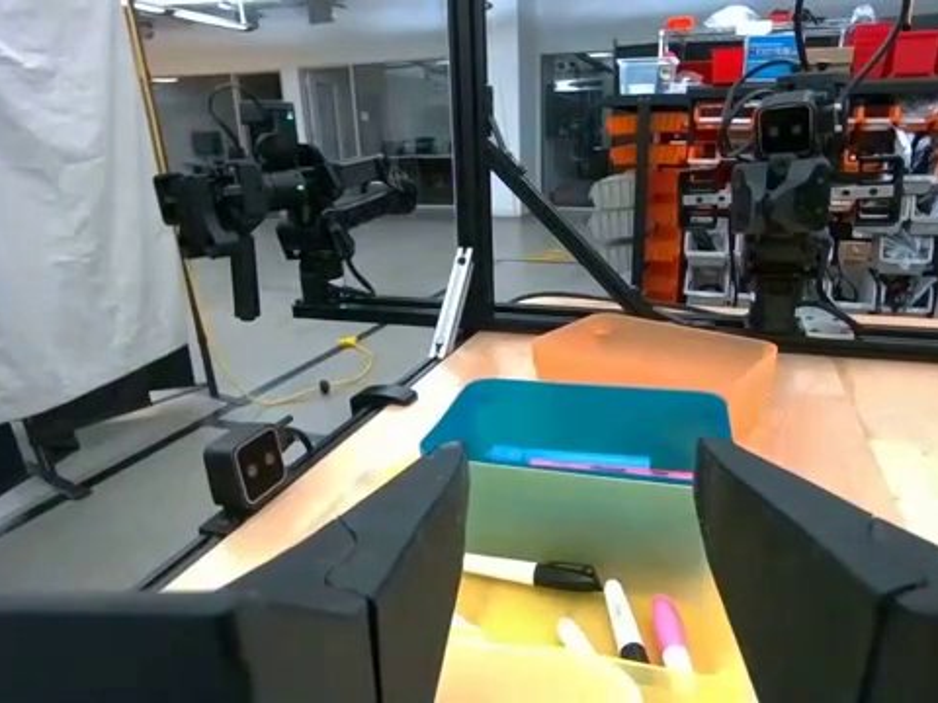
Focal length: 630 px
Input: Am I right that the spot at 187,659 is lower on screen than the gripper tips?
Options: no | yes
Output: yes
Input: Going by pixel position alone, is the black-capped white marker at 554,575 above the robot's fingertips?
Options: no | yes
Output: no
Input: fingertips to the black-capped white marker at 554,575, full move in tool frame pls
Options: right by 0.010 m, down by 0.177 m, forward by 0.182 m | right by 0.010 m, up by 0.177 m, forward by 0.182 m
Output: right by 0.010 m, down by 0.177 m, forward by 0.182 m
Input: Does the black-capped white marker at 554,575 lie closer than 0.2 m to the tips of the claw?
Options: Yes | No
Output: No
